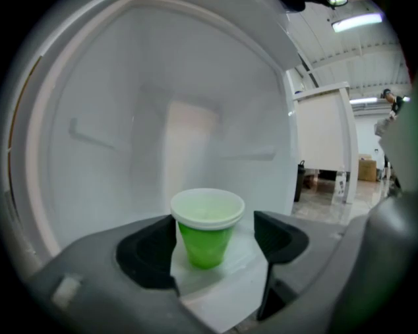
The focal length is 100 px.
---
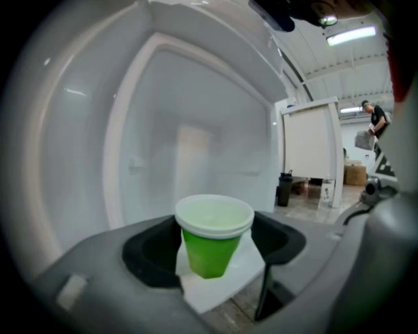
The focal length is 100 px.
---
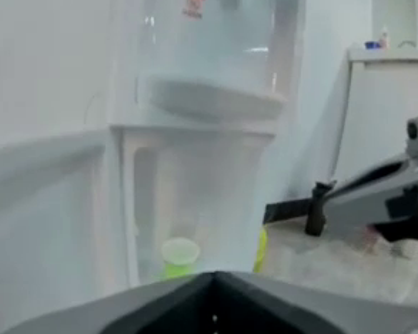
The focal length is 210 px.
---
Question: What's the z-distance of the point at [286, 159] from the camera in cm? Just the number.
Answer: 80.7

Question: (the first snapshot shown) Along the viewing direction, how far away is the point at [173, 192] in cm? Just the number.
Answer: 19.2

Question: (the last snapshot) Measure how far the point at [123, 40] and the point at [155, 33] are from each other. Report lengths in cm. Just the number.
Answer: 4.7

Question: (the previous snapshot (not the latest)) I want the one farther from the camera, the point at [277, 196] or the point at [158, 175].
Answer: point at [277, 196]

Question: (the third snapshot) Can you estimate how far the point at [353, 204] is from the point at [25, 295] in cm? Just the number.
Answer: 29.0

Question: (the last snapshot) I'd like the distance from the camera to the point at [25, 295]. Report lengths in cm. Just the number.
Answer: 13.2

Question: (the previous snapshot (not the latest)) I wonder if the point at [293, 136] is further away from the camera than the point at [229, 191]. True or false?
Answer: True

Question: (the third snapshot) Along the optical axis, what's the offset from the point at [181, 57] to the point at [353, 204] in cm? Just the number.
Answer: -9.0

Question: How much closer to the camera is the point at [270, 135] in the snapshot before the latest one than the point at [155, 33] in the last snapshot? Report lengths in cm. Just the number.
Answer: 4.1

